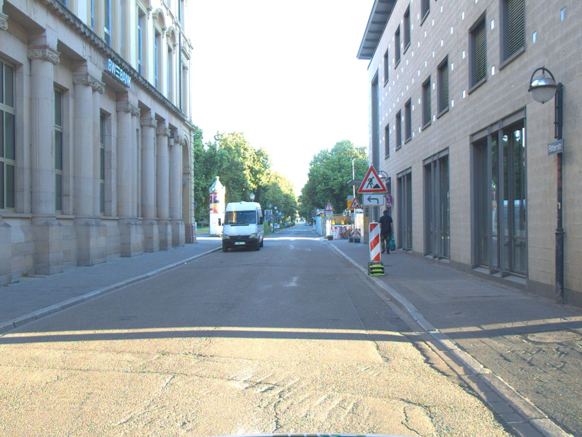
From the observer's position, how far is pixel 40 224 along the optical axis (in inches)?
624

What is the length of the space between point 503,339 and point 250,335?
130 inches

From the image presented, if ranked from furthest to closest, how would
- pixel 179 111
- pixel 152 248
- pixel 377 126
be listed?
pixel 377 126, pixel 179 111, pixel 152 248

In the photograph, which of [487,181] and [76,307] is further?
[487,181]

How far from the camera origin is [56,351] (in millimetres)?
7259

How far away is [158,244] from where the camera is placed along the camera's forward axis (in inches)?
1085

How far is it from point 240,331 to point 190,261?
51.5 feet

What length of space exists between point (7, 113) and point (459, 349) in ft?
43.6

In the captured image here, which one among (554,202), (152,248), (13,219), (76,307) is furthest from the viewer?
(152,248)

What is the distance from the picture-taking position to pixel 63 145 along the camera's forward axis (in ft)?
61.1

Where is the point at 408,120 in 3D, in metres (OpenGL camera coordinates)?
(4.94, 3.92, -24.75)

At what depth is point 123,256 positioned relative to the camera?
2327 centimetres

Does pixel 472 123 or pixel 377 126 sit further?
pixel 377 126

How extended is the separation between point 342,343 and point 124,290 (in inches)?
310

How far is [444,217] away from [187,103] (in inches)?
869

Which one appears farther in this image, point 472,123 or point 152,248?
point 152,248

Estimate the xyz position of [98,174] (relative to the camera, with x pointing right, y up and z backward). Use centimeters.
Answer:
(-653, 143, -1987)

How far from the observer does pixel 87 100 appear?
1905 centimetres

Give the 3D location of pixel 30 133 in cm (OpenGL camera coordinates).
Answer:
(-712, 222, -1598)

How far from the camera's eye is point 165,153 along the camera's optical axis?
2993 cm

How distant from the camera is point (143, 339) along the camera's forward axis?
775 centimetres

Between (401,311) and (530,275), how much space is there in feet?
9.65

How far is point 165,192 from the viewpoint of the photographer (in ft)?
98.1
